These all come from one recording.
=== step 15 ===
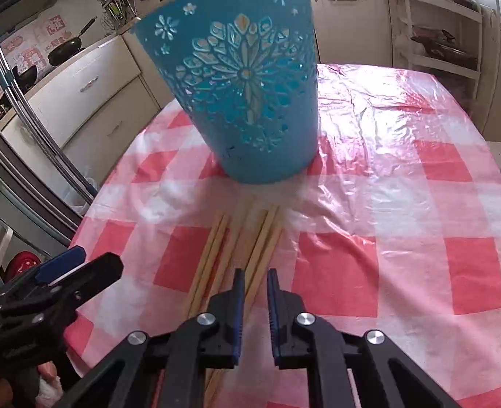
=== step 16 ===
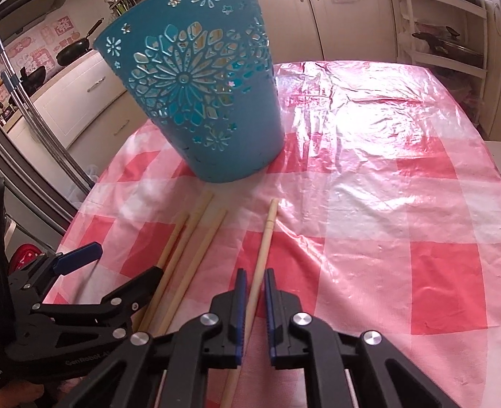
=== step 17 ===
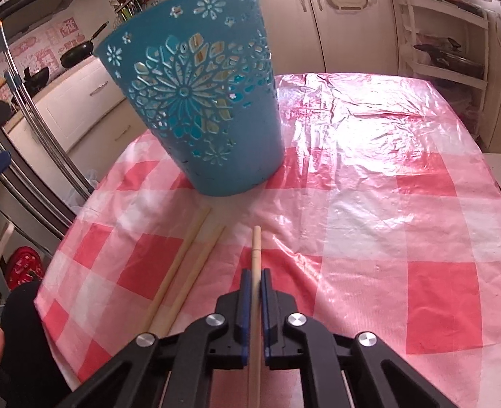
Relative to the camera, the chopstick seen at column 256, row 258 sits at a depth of 133 mm.
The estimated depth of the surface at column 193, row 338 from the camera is 62 mm.
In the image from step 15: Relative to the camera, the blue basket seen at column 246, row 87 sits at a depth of 120 mm.
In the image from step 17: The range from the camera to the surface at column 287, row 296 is 93 mm.
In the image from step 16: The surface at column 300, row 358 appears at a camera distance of 56 mm.
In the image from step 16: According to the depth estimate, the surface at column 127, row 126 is 1191 mm from the camera.
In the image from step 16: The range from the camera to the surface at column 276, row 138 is 185 mm.
